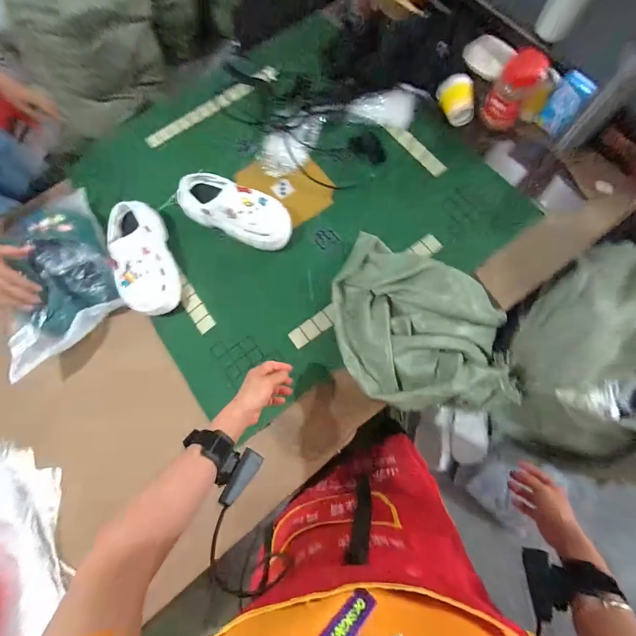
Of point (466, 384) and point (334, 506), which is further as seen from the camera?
point (466, 384)

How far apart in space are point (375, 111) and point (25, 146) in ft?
3.23

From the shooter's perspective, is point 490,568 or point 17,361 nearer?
point 17,361

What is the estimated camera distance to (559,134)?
0.76m

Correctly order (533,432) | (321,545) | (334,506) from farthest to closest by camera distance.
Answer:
1. (533,432)
2. (334,506)
3. (321,545)

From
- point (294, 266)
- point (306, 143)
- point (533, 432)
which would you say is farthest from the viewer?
point (533, 432)

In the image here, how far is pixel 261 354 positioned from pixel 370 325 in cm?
23.0

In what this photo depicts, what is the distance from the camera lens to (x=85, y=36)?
1.29 metres

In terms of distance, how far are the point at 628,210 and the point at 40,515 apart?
4.623ft

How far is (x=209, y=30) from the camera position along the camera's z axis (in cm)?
171.8

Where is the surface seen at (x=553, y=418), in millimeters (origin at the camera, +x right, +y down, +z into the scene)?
(694, 297, 914)

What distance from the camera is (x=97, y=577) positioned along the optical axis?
25.2 cm

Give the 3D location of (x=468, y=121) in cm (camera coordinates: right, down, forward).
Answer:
(37.5, -49.1, 77.4)

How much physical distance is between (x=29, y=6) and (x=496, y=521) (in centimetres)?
279.6

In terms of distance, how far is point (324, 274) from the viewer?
698 mm

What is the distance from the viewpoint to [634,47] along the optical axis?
1.929 feet

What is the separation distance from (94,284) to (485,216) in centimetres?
87.3

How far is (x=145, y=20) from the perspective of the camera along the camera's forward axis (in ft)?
4.80

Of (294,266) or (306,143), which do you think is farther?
(306,143)

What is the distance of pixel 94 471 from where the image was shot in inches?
23.32

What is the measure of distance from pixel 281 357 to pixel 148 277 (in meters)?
0.32

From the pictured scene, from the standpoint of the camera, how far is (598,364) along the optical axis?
0.80 m

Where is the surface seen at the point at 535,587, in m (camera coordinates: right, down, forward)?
(0.284, 0.352, 0.406)
